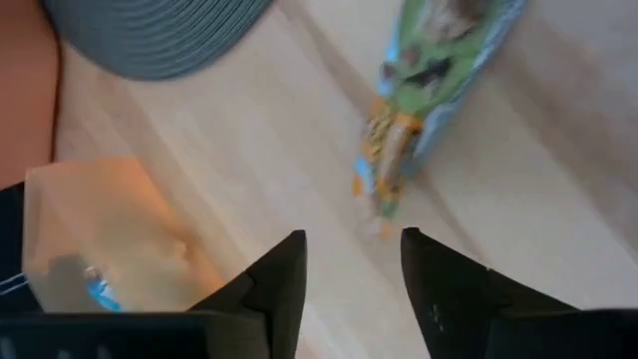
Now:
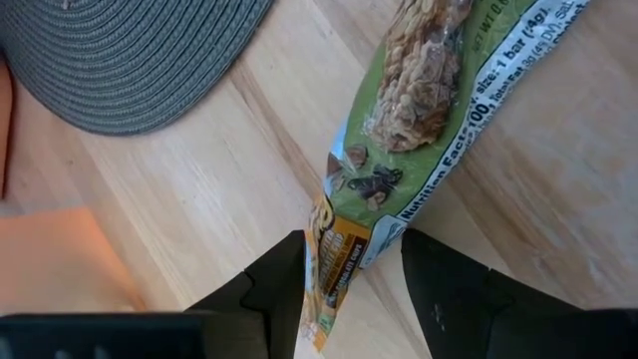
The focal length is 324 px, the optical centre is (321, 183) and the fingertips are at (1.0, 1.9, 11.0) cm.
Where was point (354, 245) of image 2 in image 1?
[411, 136]
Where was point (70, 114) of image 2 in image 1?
[116, 65]
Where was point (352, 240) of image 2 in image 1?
[409, 131]
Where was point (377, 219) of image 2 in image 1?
[430, 109]
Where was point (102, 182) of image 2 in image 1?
[151, 131]
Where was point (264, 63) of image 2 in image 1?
out of view
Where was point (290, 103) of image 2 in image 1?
[336, 18]
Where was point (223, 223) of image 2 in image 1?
[274, 150]
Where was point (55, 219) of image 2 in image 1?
[102, 167]
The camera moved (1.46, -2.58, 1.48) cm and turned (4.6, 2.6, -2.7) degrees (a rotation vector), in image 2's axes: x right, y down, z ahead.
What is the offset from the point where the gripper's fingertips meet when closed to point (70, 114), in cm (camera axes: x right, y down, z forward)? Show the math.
Same point in image 1: (116, 65)
Lens distortion: small
Without the rotation = (116, 65) rotated by (-4.6, -2.6, 2.7) degrees = (106, 81)
Disparity in x = 106 − 70 = 36 px
Pixels from centre = 106 − 321 = -215 px
Depth = (focal length × move right − pixels from centre × move ahead) ÷ disparity = (324 × 1.46 − (-215) × 1.48) ÷ 36 = (473.04 − (-318.2)) ÷ 36 = 791.24 ÷ 36 = 22.0 cm
Right of the camera ≈ -17.3 cm
Down from the camera ≈ -4.7 cm
Offset = (right, down, depth) − fingertips = (-17.3, -4.7, 22.0) − (1.0, 1.9, 11.0) = (-18.3, -6.6, 11.0) cm
Between the fingers? no
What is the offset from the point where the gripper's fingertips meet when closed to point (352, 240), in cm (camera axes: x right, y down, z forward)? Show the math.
Same point in image 1: (409, 131)
Lens distortion: small
Without the rotation = (409, 131) rotated by (-4.6, -2.6, 2.7) degrees = (394, 162)
Disparity in y = 162 − 240 = -78 px
Pixels from centre = 162 − 183 = -21 px
Depth = (focal length × move down − pixels from centre × move ahead) ÷ disparity = (324 × (-2.58) − (-21) × 1.48) ÷ (-78) = (-835.92 − (-31.08)) ÷ (-78) = -804.84 ÷ (-78) = 10.3 cm
Right of the camera = (x − centre x) × depth ÷ focal length = (352 − 321) × 10.3 ÷ 324 = 1.0 cm
Down from the camera = (y − centre y) × depth ÷ focal length = (240 − 183) × 10.3 ÷ 324 = 1.8 cm
Offset = (right, down, depth) − fingertips = (1.0, 1.8, 10.3) − (1.0, 1.9, 11.0) = (0.0, -0.1, -0.7) cm
Between the fingers? yes
